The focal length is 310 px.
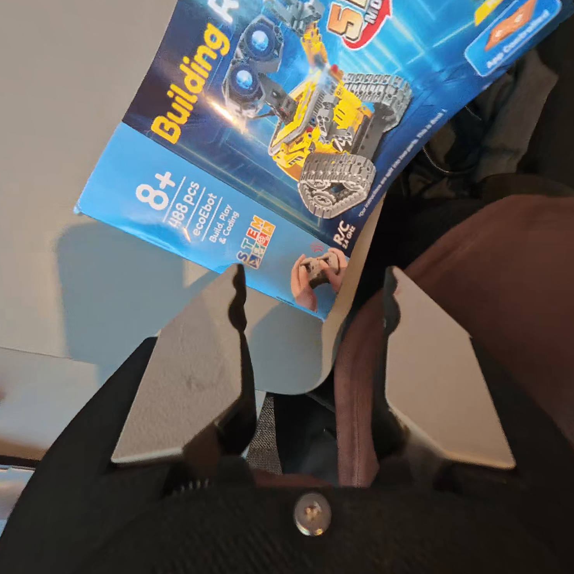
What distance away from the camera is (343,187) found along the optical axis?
0.175 metres

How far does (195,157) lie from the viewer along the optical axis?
148 mm

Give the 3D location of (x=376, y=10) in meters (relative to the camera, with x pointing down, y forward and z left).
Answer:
(-0.114, 0.129, -0.038)

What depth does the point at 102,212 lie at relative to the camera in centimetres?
13.6

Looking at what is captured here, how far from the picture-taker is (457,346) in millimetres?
83

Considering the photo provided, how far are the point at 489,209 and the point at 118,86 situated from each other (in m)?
0.236

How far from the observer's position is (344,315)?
0.637 feet

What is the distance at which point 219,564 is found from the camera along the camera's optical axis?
4.5 centimetres

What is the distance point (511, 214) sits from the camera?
20.5cm

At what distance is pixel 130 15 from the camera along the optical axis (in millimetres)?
141

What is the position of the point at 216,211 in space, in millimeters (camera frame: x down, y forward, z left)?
(-36, 152, 32)

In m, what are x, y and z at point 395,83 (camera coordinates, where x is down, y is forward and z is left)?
(-0.096, 0.147, -0.052)

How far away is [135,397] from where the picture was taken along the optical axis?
0.251ft

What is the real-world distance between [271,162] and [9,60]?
102 mm
